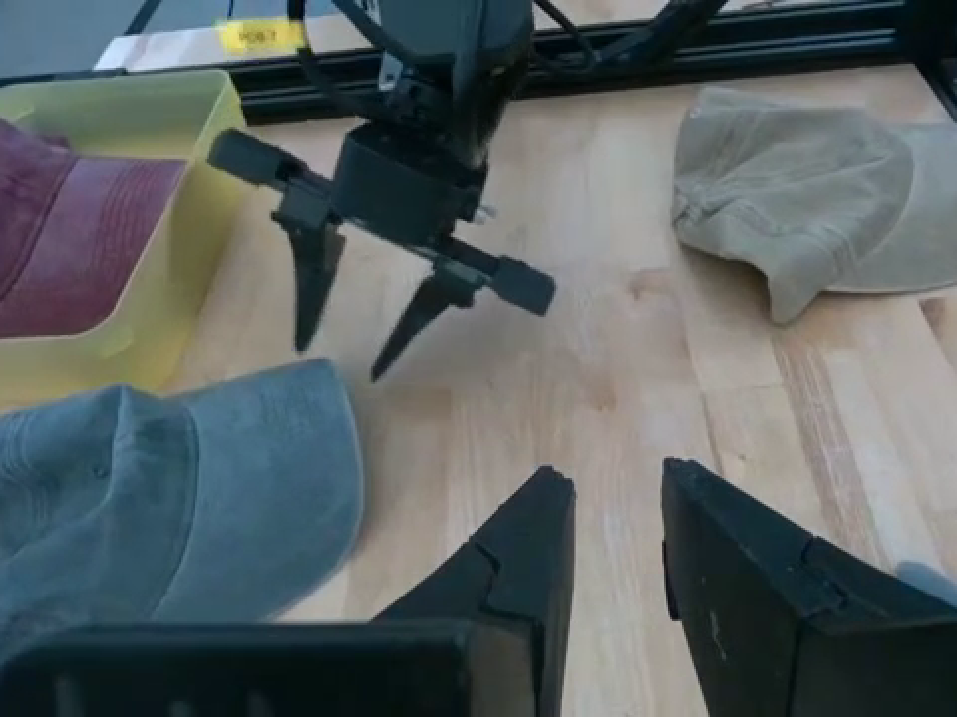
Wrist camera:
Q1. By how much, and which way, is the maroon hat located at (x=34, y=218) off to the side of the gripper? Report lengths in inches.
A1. left 13 inches

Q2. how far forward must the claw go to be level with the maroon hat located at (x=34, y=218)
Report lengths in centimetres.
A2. 29 centimetres

